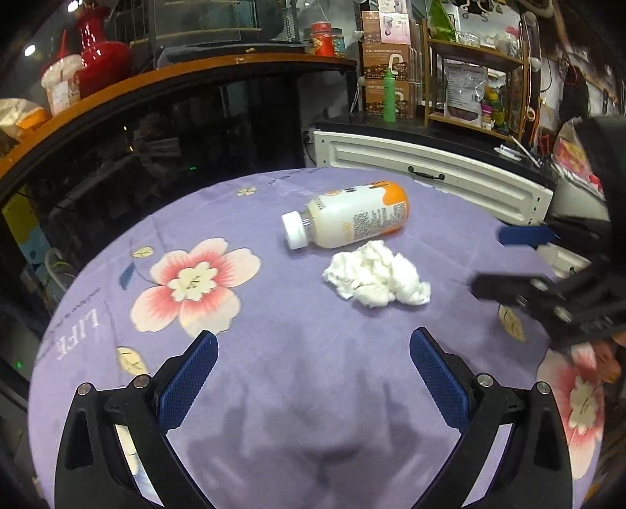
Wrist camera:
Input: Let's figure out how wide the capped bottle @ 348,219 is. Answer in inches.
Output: 2.3 inches.
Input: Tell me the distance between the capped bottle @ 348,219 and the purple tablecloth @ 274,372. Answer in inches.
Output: 6.3 inches.
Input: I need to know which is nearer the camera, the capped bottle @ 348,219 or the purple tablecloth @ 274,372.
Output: The purple tablecloth.
